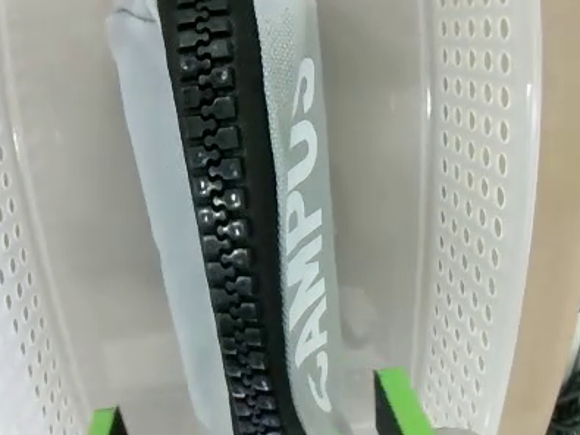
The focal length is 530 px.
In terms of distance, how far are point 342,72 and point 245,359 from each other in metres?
0.13

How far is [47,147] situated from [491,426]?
228 millimetres

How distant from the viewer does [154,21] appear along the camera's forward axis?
0.454ft

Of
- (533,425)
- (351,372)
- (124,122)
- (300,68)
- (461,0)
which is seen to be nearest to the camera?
(300,68)

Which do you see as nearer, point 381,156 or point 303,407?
point 303,407

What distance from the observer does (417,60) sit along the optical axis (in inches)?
8.82

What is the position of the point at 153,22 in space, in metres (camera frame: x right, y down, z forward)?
(-0.037, -0.055, 0.139)

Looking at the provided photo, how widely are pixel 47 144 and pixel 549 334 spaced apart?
0.28 metres

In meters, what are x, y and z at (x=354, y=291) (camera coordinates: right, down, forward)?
(0.032, 0.036, 0.257)

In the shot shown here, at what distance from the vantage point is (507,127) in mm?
176

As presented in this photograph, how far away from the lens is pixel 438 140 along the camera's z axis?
232 millimetres

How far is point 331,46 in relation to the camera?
219mm

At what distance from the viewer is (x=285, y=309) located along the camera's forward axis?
5.92 inches

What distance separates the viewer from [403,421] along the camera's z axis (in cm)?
11.5

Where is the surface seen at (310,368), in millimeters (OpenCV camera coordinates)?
(7, 47, 164)

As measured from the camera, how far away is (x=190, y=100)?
5.25 inches

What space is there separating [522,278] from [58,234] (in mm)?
199

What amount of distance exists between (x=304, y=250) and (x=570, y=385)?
0.45 meters

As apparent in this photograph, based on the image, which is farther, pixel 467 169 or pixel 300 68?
pixel 467 169

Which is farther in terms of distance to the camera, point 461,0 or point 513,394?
point 513,394

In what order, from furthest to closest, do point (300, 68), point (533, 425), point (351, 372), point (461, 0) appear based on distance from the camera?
1. point (533, 425)
2. point (351, 372)
3. point (461, 0)
4. point (300, 68)

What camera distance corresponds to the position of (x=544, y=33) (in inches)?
8.90

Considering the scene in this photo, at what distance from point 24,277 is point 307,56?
162 millimetres
